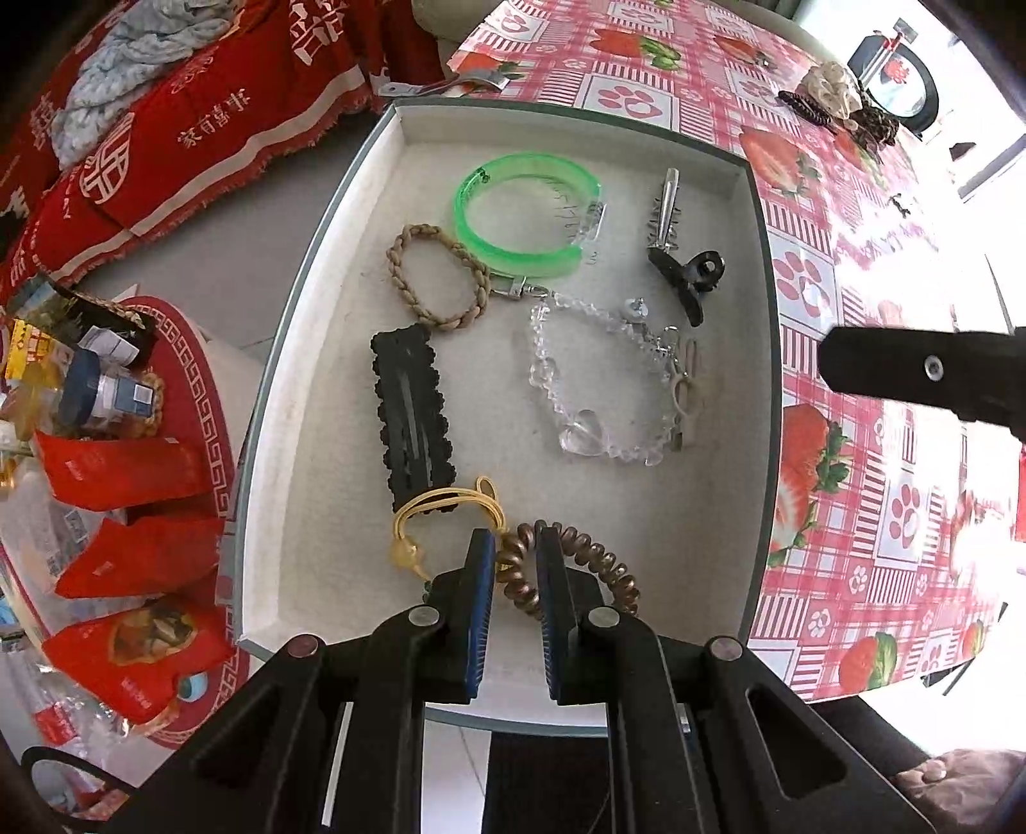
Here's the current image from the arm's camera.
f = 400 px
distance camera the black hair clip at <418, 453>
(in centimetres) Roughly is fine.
approximately 16 centimetres
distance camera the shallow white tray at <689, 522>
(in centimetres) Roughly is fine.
approximately 16 centimetres
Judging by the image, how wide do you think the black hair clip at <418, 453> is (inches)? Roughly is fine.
approximately 1 inch
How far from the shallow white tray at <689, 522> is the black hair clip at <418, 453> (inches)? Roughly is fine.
approximately 5 inches
